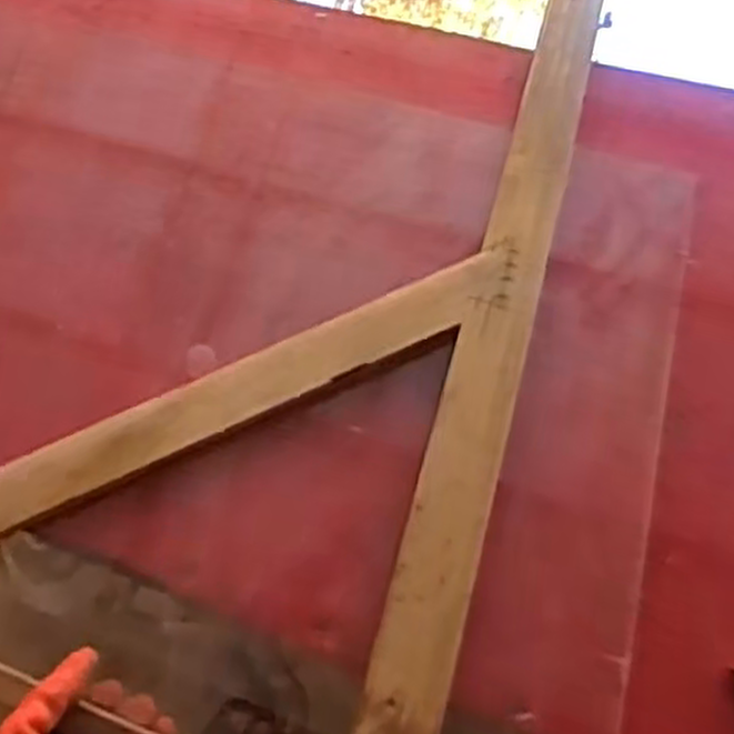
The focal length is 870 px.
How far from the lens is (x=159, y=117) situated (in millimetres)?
919

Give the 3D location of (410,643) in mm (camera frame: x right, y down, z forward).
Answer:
(28, 205, 731)

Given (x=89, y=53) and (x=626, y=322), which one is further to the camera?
(x=89, y=53)

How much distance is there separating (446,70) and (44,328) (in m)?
0.530

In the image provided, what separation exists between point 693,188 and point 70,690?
0.747m

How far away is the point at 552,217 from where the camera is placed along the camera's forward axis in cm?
87.2

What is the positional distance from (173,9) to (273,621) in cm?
69.3

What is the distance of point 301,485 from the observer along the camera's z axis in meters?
0.798

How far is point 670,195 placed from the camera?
932 mm

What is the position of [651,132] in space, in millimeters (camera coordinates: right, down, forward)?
(311, -265, 990)

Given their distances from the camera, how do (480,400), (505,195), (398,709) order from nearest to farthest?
(398,709) → (480,400) → (505,195)

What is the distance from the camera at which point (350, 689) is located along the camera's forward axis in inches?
28.89

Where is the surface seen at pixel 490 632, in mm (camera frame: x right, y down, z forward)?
(94, 207, 784)

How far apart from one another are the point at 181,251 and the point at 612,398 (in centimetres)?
43.1

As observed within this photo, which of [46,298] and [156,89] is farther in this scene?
[156,89]

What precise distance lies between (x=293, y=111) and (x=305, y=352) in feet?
0.983

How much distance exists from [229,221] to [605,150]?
0.413 m

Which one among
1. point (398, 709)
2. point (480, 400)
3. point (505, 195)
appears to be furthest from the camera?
point (505, 195)

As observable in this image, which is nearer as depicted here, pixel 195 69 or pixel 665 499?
pixel 665 499

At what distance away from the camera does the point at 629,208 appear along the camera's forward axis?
924 mm

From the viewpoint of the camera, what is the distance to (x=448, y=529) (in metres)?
0.769

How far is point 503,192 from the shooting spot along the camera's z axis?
2.904 ft

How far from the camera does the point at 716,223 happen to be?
3.012 ft
